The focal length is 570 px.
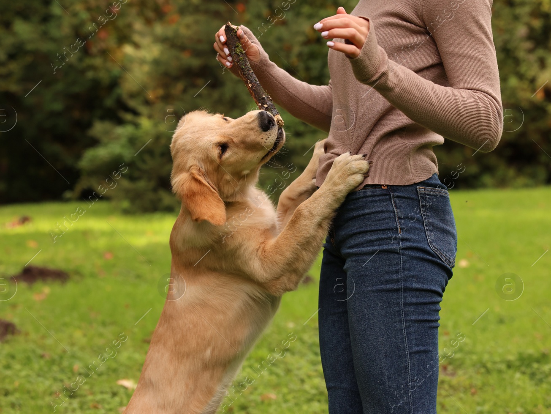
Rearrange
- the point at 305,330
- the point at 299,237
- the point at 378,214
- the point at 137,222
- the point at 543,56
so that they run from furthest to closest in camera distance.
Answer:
the point at 543,56
the point at 137,222
the point at 305,330
the point at 299,237
the point at 378,214

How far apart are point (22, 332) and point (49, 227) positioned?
248 inches

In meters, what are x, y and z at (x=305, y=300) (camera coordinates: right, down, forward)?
(0.35, 1.09, 6.62)

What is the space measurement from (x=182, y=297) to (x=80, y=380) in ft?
8.70

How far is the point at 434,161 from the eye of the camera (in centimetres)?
202

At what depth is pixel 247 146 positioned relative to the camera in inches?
110

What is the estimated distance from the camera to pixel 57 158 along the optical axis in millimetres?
20337

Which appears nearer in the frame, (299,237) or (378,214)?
(378,214)

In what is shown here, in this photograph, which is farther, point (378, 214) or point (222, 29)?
point (222, 29)

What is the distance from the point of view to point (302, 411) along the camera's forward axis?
14.1ft

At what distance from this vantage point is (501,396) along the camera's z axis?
14.4ft

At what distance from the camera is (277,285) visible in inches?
99.8

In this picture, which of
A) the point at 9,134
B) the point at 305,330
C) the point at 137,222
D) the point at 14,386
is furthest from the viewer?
the point at 9,134

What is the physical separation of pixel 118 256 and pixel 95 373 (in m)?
4.03

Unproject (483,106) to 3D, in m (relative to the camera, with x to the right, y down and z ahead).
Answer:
(0.63, -0.31, 1.74)

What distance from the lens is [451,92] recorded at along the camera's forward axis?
1.72m

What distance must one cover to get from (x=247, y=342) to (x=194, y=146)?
3.36ft

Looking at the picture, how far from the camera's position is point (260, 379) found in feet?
16.1

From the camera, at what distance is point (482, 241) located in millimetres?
8932

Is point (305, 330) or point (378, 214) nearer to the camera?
point (378, 214)

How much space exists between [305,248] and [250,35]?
3.24 feet

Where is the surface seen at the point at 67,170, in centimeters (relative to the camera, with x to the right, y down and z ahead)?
(-789, -139, 2119)

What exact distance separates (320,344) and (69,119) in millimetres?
19395
